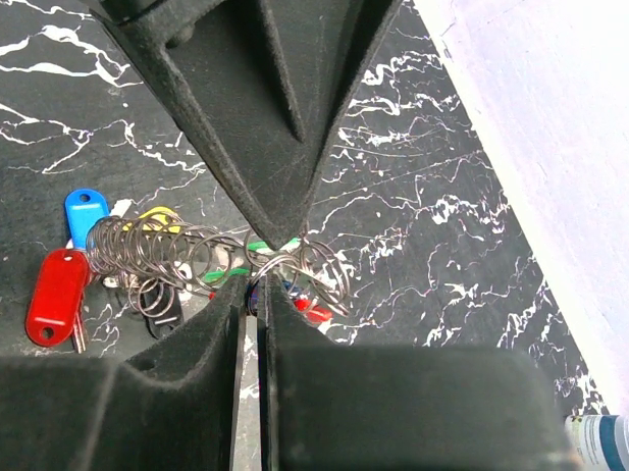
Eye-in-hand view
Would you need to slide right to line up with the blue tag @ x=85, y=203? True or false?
False
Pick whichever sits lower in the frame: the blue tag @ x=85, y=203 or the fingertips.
The fingertips
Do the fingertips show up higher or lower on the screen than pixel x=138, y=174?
Lower
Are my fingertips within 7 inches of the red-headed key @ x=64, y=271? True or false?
True
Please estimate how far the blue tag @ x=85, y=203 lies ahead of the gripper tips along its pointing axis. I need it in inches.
3.5 inches
